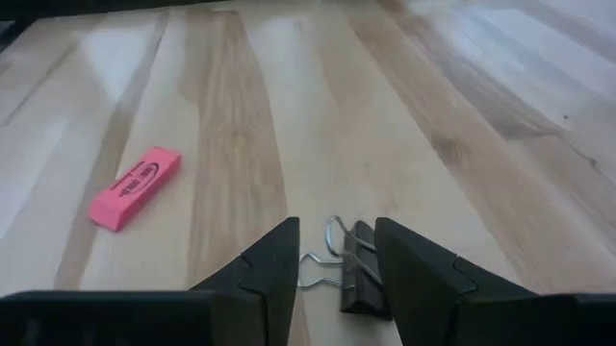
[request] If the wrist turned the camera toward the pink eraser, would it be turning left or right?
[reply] left
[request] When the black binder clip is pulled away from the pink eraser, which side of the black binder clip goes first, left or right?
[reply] right
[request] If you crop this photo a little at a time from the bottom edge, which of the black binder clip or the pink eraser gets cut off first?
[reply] the black binder clip
